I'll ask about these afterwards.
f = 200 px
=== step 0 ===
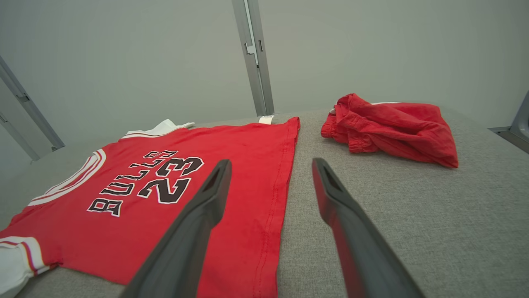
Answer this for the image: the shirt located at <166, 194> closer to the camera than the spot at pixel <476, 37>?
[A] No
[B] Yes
B
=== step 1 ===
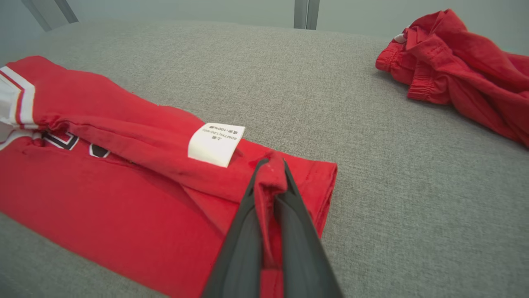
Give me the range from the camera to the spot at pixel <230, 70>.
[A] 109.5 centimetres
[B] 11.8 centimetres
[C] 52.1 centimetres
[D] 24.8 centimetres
D
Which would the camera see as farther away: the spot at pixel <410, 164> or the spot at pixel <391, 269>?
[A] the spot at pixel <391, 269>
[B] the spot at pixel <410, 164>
B
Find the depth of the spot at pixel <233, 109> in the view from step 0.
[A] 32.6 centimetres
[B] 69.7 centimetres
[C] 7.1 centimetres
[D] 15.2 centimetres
B
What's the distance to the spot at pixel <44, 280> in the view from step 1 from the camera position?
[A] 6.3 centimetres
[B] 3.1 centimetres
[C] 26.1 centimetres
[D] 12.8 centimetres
D
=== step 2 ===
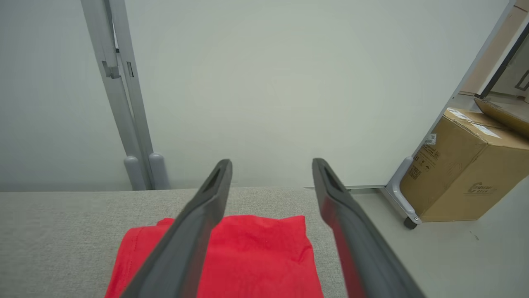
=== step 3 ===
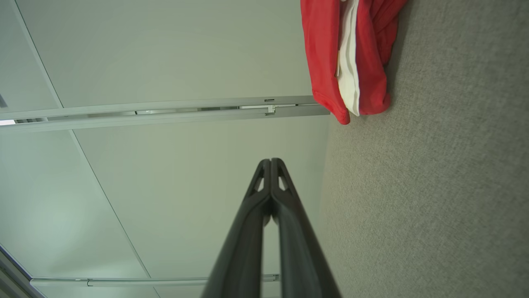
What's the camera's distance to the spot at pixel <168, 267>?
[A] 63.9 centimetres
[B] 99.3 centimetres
B
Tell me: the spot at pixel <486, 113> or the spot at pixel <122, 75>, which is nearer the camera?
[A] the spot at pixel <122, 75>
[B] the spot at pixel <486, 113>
B
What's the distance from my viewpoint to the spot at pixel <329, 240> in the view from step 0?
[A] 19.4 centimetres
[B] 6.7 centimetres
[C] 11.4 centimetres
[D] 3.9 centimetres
A
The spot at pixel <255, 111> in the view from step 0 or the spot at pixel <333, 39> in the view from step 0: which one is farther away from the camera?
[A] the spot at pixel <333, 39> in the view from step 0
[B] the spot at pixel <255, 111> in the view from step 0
B
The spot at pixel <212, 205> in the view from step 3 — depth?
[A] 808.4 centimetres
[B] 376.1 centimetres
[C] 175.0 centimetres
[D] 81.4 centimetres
D
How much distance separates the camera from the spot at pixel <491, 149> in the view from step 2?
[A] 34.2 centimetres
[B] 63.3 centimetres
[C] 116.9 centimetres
B
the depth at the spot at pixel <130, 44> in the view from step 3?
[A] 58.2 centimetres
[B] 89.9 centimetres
A
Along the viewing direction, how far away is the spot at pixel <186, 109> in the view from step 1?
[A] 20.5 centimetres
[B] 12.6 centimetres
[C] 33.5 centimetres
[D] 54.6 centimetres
A
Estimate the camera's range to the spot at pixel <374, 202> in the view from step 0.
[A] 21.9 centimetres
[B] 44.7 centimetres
A
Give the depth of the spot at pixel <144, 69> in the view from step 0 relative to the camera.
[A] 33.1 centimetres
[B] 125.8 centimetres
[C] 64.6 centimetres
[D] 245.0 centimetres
C
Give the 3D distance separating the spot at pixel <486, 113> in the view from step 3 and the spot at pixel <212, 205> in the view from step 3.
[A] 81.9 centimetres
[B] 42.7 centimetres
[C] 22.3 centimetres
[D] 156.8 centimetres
A
